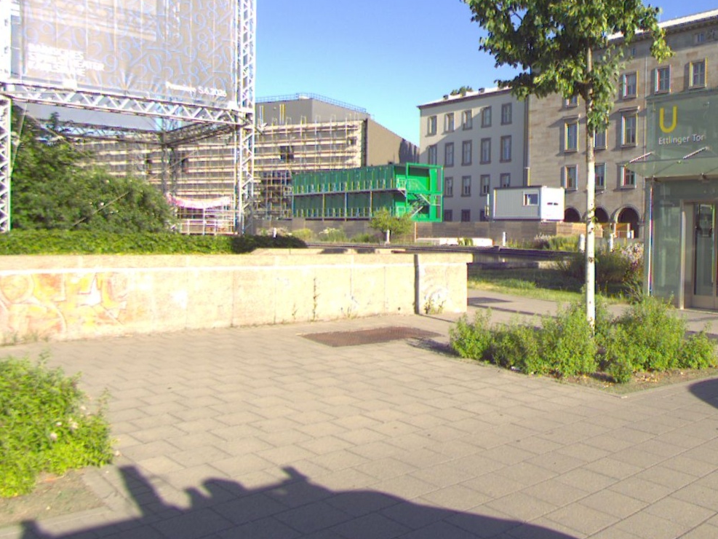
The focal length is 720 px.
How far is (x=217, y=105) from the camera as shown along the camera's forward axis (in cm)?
1650

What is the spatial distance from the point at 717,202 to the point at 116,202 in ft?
41.0

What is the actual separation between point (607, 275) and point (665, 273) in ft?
14.9

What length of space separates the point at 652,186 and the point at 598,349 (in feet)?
24.7

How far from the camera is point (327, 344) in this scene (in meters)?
8.49

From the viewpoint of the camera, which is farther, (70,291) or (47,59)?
(47,59)

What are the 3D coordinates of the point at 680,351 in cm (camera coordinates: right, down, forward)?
(345, 85, 740)

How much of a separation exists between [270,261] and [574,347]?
4559 millimetres

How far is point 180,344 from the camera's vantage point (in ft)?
27.1

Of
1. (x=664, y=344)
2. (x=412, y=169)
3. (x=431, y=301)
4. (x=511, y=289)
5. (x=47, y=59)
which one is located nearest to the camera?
(x=664, y=344)

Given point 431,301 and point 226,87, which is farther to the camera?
point 226,87

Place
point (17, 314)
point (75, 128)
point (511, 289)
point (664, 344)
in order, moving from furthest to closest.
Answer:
point (75, 128) → point (511, 289) → point (17, 314) → point (664, 344)

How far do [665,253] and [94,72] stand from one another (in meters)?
12.0

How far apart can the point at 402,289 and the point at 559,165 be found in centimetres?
6575

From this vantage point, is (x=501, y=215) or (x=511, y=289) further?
(x=501, y=215)

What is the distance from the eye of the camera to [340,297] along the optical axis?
10693 millimetres

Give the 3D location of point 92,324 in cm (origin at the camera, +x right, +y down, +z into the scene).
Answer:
(-302, 60, 887)

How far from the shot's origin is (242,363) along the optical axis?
7.31 meters

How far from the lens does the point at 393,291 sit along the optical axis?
11.2 m

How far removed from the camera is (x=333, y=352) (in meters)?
7.90

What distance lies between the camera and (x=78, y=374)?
6761 millimetres

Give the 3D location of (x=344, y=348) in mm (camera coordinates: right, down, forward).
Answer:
(-135, 837, 8105)

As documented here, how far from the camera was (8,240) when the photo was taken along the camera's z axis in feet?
43.9
